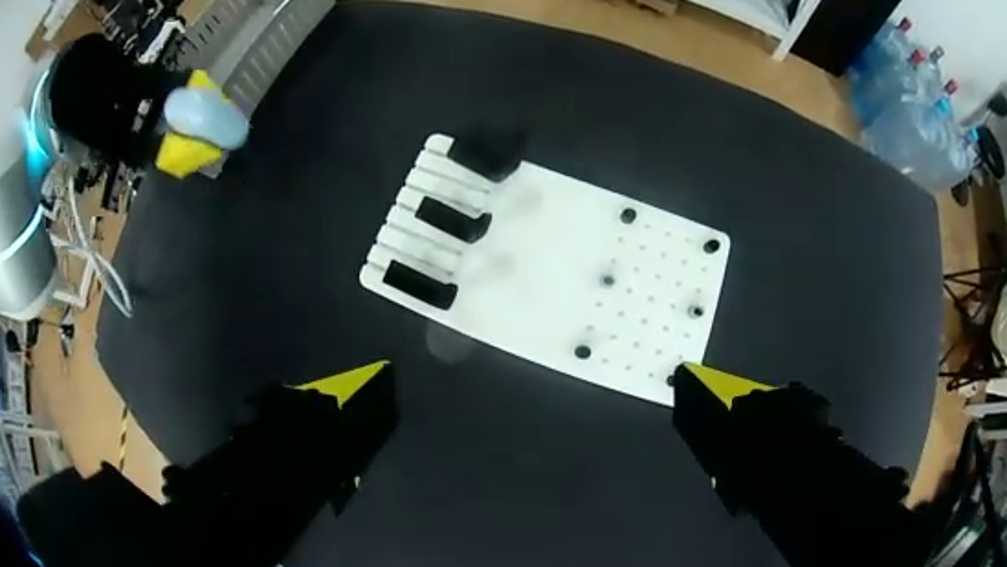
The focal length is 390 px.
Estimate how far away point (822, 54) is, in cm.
132.3
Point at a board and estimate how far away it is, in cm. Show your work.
Position in the image: (611, 303)
Endpoints: (516, 355), (578, 180)
Size in pixels = sqrt((578 - 516)^2 + (355 - 180)^2) = 186 px
Actual size ≈ 15.7 cm
Depth = focal length * actual size / size in pixels = 390 * 15.7 / 186 = 32.9 cm
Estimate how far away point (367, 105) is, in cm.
37.2
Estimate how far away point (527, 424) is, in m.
0.280
